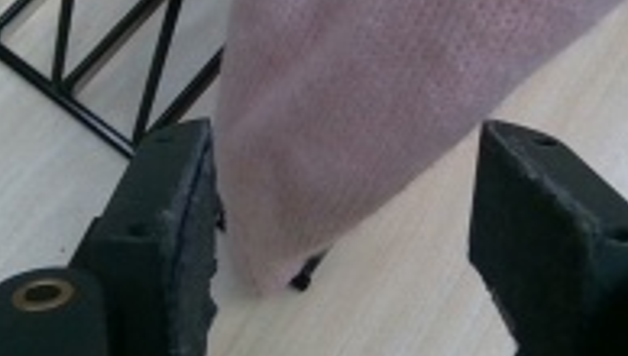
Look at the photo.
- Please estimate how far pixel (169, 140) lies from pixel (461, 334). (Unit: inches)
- 5.6 in
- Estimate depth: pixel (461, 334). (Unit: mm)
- 213 mm
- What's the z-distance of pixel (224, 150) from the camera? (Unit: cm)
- 13.0 cm
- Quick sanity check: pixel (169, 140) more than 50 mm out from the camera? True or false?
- true
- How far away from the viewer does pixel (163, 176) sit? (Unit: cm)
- 8.7 cm
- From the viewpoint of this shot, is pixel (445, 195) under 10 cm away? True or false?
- false
